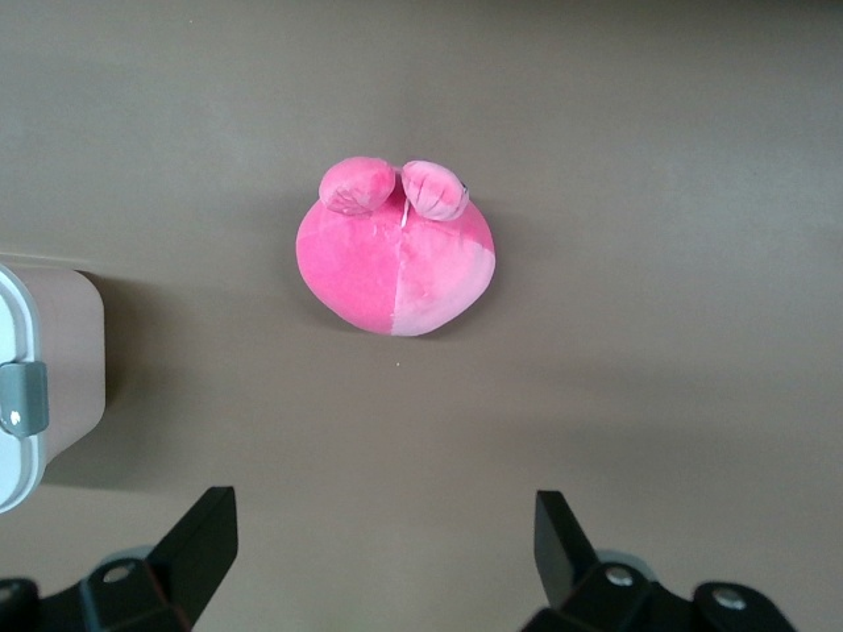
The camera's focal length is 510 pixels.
Prompt: Sweeping a sheet leftward across the whole view, which ends up covered first: the grey clip or the toy?
Response: the toy

Prompt: Tap the grey clip on its side farthest from the toy. Does it scoot right or left as the camera sees it?
Response: right

Prompt: If the image were displayed upside down on a monitor, which of the toy or the grey clip would a viewer see further up the screen?
Response: the grey clip

